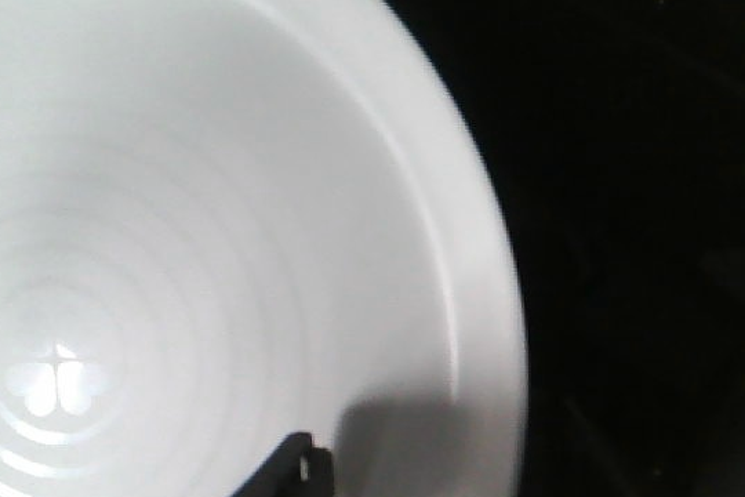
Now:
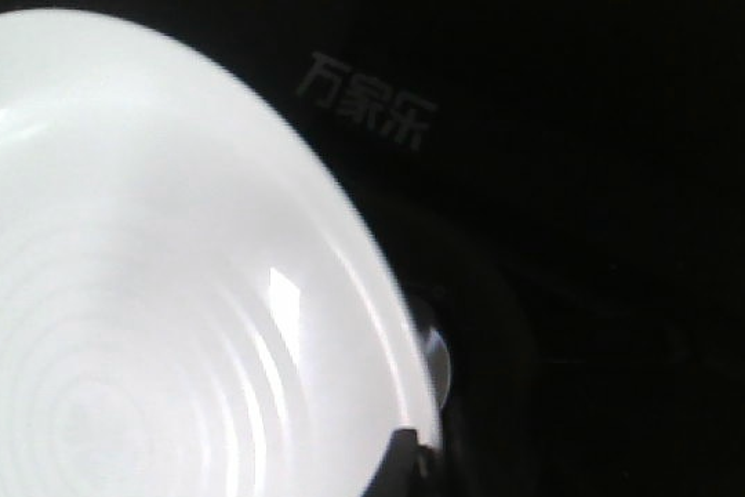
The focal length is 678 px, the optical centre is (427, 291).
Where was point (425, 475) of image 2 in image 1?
on the gripper
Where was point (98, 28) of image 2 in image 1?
out of view
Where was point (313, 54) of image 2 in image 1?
out of view
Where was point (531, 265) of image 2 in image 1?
out of view
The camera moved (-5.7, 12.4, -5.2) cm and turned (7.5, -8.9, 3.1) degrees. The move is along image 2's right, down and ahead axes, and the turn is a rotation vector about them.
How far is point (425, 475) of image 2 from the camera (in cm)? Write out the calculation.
Same point in image 1: it moves with the camera, so can't triangulate
Depth ≈ 10.2 cm
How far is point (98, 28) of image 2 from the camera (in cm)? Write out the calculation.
Same point in image 1: out of view, so can't triangulate
Depth ≈ 14.3 cm
